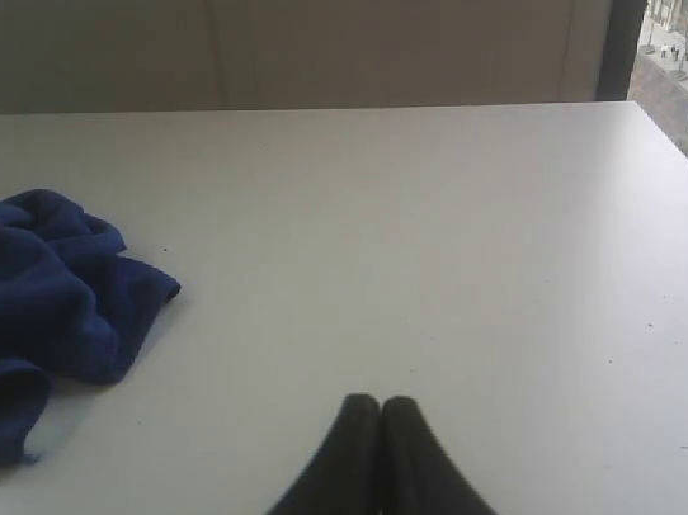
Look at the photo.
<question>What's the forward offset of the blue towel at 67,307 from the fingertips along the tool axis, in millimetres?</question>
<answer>234 mm.</answer>
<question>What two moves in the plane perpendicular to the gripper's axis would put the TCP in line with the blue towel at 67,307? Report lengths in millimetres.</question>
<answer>Left by 175 mm; down by 71 mm.</answer>
